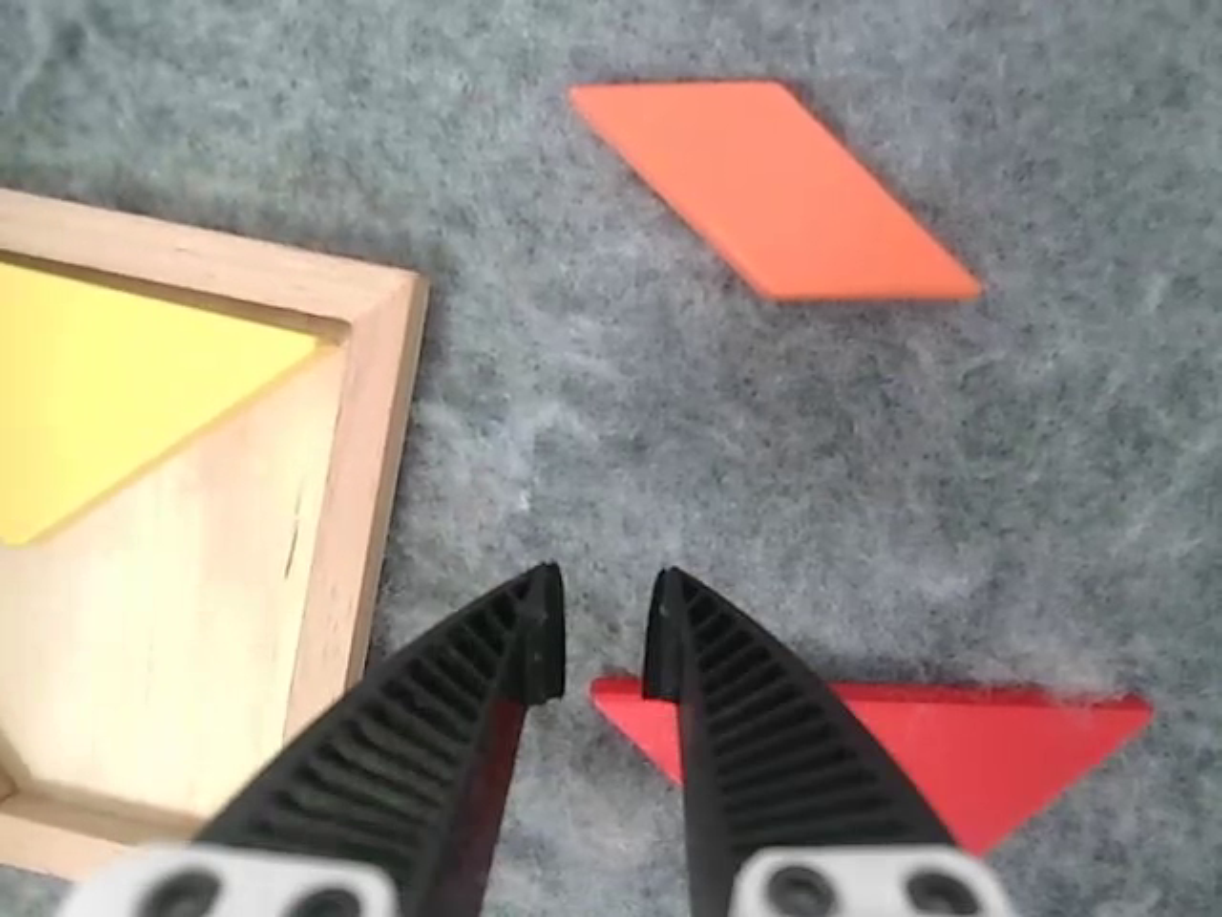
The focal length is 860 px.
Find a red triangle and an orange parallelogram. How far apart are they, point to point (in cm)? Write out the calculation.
Red triangle: at (917, 747), depth ≈ 15.0 cm
Orange parallelogram: at (774, 191), depth ≈ 14.2 cm
Gap across the image ≈ 9.7 cm
Depth gap = 15.0 - 14.2 = 0.8 cm
Straight-line distance = √(gap across the image² + depth gap²) = √(9.7² + 0.8²) = 9.7 cm
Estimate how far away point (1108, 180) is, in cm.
14.6
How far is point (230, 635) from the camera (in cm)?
16.2
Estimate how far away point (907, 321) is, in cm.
15.0
